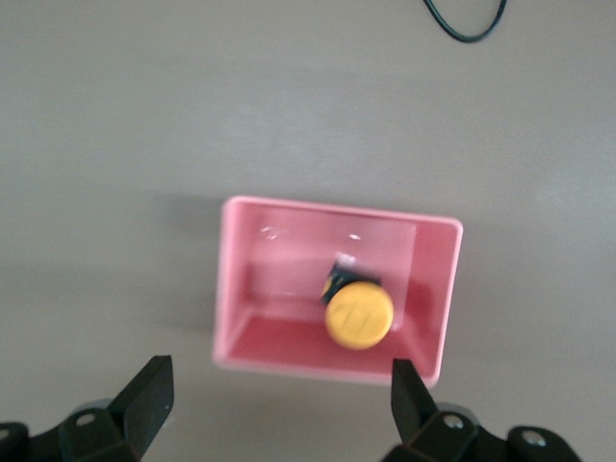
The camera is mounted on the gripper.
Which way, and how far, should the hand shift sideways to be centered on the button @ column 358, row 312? Right 1.6 in.
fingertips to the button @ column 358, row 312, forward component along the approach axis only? 2.4 in.
